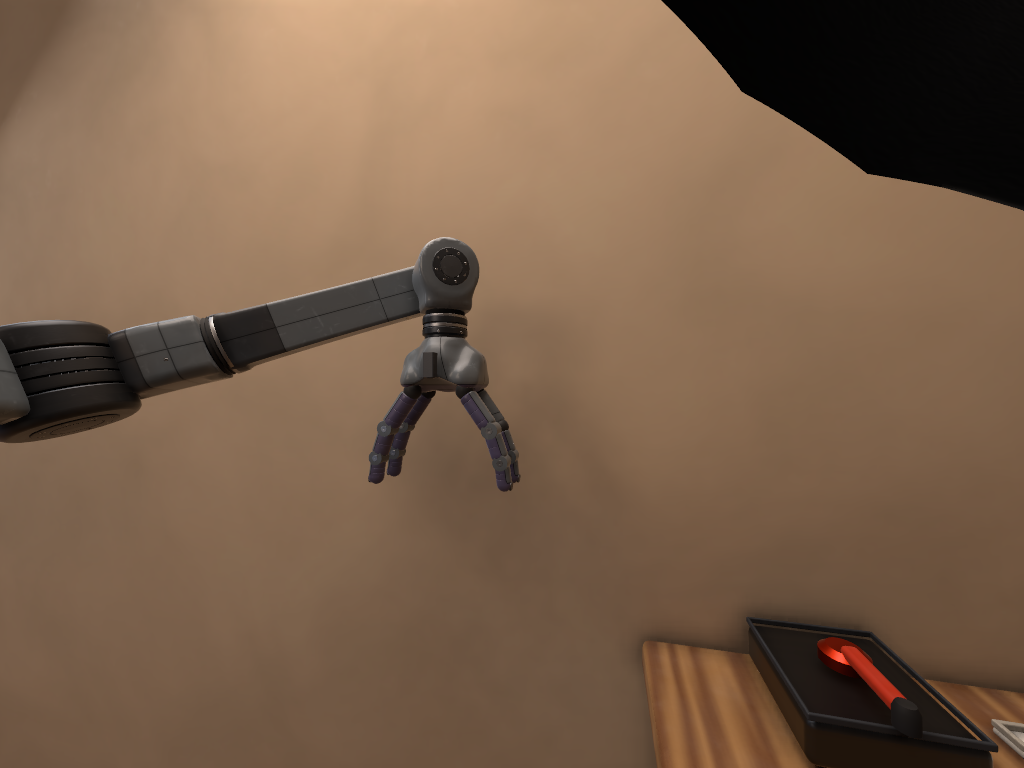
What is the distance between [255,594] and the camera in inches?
31.52

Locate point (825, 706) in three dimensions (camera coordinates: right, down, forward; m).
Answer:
(0.347, 0.357, 0.423)

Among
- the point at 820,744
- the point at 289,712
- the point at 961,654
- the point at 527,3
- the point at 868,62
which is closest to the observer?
the point at 868,62

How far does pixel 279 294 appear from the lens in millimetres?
800

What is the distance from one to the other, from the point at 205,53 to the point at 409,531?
1.14 m

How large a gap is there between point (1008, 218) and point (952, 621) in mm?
559

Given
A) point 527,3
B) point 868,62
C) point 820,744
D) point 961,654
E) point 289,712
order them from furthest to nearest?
point 289,712, point 527,3, point 961,654, point 820,744, point 868,62

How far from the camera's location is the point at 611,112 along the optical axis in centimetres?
64.8

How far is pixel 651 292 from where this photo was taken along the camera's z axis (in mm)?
628

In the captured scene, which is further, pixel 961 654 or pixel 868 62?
pixel 961 654

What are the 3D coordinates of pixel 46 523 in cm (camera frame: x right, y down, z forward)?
(-115.8, 34.7, 95.0)

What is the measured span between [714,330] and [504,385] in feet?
1.16

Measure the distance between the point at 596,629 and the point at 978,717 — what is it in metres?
0.46

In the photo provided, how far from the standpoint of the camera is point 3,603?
0.98 metres

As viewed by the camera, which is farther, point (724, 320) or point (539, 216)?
point (539, 216)

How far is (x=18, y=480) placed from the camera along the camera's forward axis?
977 millimetres

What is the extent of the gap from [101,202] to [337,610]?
1.11m

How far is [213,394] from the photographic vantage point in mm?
835

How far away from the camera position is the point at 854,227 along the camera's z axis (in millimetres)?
564

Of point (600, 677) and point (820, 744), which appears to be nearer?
point (820, 744)

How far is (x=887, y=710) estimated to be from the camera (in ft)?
1.37

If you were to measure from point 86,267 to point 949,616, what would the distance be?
1800 mm

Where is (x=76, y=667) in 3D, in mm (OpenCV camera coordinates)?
(-1046, 681, 918)
